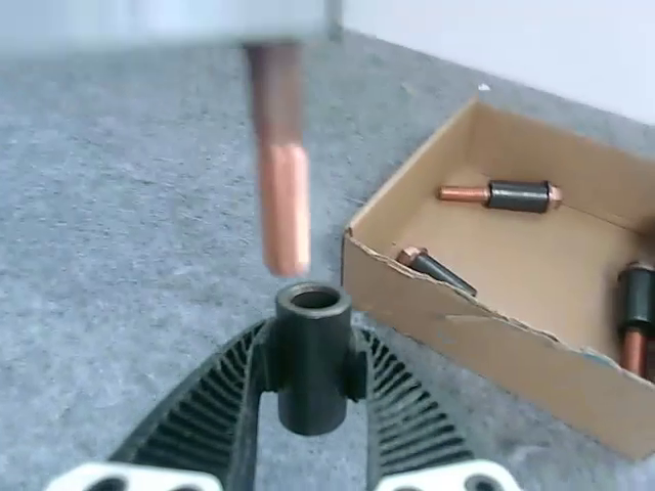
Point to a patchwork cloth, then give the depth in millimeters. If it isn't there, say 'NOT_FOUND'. NOT_FOUND
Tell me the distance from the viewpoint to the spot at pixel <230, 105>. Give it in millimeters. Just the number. 380
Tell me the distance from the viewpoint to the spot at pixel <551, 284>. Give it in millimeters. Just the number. 257
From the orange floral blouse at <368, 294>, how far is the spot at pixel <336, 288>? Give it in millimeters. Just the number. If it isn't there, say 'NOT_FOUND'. NOT_FOUND
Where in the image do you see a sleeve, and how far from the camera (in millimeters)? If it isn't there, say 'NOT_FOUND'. <309, 353>, 108 mm
